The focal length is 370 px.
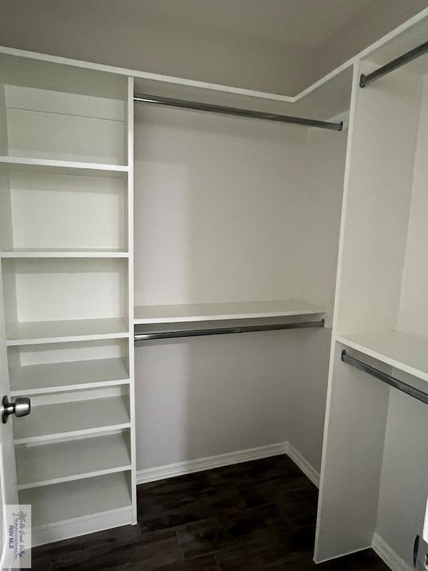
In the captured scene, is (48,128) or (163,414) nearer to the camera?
(48,128)

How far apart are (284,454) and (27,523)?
1635mm

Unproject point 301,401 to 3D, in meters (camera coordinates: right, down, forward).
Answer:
(0.59, 0.78, 2.48)

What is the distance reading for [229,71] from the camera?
209 centimetres

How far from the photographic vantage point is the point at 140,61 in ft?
6.29

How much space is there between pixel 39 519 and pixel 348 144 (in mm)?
2270

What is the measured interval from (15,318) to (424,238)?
6.40 ft

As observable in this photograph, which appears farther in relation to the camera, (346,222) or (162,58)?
(162,58)

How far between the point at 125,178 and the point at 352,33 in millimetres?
1426

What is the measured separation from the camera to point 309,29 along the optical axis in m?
2.04

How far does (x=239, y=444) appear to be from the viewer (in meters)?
2.50

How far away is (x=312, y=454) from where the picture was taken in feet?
7.70

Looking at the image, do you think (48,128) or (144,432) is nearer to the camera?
(48,128)

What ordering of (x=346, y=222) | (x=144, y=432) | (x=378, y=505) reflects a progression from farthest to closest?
1. (x=144, y=432)
2. (x=378, y=505)
3. (x=346, y=222)

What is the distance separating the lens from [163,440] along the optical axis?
7.53 ft

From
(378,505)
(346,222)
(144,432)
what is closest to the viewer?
(346,222)

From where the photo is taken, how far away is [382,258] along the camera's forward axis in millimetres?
1645

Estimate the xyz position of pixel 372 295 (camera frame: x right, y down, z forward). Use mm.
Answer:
(710, 45, 1654)

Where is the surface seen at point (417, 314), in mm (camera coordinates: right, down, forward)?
(896, 127, 1622)

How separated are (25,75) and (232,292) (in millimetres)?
1504

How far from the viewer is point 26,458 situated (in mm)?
1918

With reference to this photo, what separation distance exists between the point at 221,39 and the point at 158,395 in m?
2.07

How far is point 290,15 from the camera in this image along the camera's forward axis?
6.26 feet
